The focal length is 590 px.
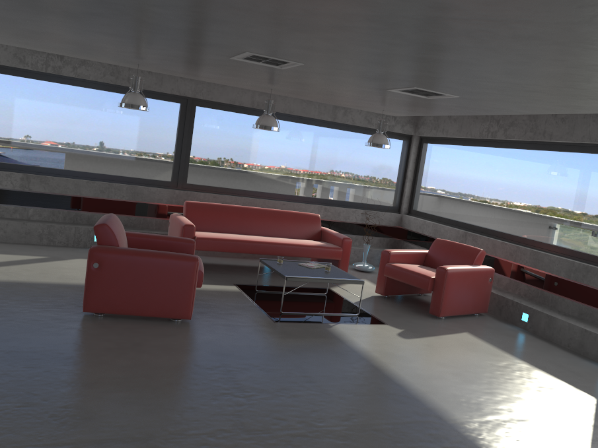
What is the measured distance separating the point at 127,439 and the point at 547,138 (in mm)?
6696

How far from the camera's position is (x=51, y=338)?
4.90 m

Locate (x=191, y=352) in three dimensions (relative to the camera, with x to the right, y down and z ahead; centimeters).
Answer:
(-92, 110, 505)

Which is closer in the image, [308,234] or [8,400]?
[8,400]

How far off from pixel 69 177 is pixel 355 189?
489cm

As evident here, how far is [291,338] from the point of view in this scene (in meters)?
5.79

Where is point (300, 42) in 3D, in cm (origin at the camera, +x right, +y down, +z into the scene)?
(1, -138, 443)

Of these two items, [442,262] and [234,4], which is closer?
[234,4]

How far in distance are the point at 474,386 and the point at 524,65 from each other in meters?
2.77

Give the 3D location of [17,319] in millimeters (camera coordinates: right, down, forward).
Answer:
(-2512, 849, 5256)

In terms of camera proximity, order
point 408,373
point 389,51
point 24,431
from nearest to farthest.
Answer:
1. point 24,431
2. point 389,51
3. point 408,373

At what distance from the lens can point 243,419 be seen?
3.94 metres

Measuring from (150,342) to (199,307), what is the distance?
1.30 m

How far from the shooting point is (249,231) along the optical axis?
29.6 feet

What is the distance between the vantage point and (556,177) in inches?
314

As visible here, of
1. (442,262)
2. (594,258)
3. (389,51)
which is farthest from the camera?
(442,262)

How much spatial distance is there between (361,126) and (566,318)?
4937 mm

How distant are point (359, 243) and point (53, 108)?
5.62m

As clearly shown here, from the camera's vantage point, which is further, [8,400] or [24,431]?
[8,400]

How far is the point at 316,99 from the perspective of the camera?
8.67 metres

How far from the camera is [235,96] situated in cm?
950

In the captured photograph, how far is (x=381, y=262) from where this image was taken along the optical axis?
8152 mm

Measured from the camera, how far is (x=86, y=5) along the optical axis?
13.8ft
